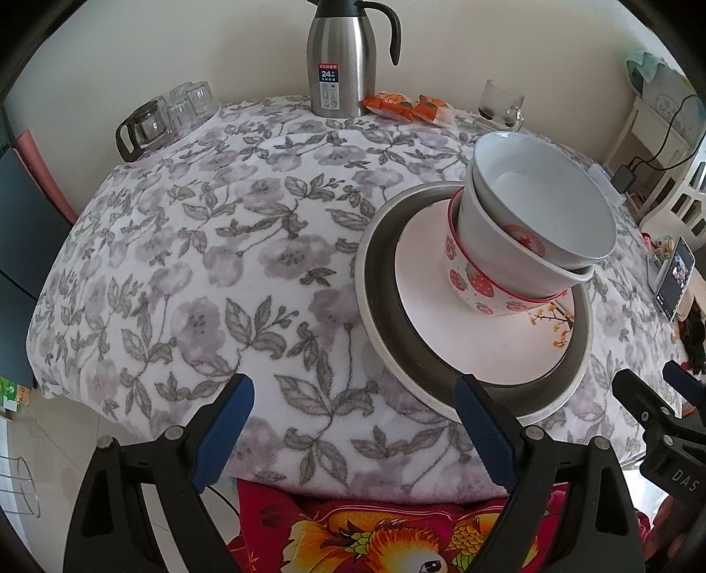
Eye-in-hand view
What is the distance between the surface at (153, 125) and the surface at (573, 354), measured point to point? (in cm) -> 79.2 centimeters.
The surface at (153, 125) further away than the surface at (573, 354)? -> Yes.
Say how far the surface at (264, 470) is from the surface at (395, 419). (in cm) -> 11.8 centimeters.
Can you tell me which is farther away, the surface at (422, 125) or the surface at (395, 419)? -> The surface at (422, 125).
